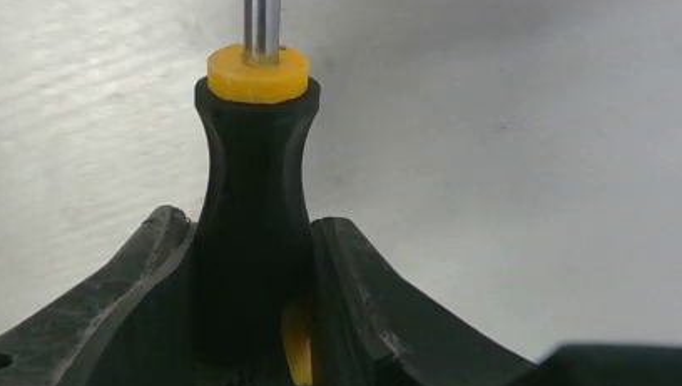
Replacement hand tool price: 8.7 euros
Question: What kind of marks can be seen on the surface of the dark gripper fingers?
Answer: Pale scuffs and scratches

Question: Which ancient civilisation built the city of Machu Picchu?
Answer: The Inca civilisation

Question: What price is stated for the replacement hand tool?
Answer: 8.7 euros

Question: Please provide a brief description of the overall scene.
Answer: A dark gripper holds a black and yellow screwdriver by its handle, with the metal shaft extending out of the top of the view. Behind it is a plain, pale grey-white surface with soft reflections and shading.

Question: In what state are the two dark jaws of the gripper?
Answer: The jaws are closed around the handle of a tool.

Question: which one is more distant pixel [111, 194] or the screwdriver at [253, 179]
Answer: pixel [111, 194]

